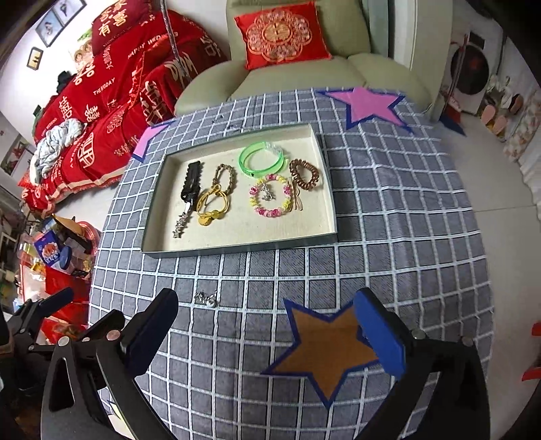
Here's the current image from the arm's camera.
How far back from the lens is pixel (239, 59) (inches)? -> Around 33.2 inches.
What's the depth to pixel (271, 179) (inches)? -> Estimated at 12.6 inches.
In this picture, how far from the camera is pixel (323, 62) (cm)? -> About 65.7 centimeters.
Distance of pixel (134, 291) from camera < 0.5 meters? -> yes
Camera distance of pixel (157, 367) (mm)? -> Somewhere near 242 millimeters.
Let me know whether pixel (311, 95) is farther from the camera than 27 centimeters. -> yes
